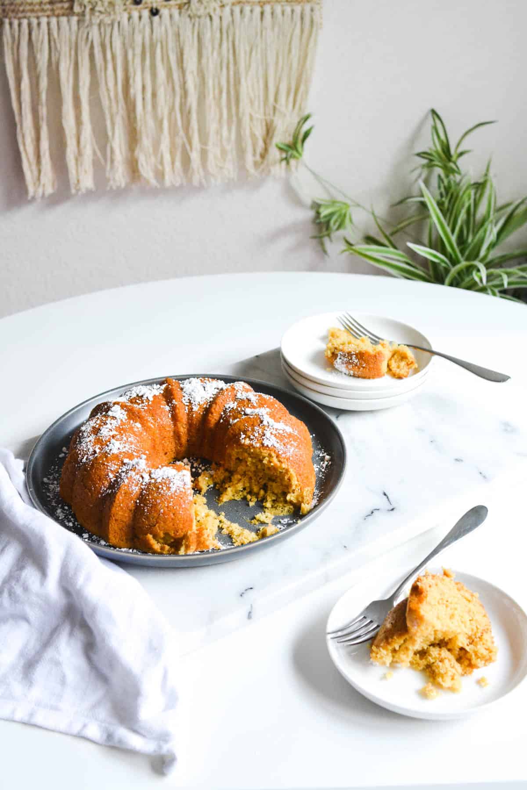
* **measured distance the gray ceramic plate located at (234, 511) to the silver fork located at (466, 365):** 12.8 inches.
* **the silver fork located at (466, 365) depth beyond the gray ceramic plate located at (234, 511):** 6.7 inches.
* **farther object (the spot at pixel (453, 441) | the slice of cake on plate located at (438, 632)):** The spot at pixel (453, 441).
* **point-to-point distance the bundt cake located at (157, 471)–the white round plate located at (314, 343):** 13.6 inches.
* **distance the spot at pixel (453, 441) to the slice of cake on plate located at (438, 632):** 11.8 inches.
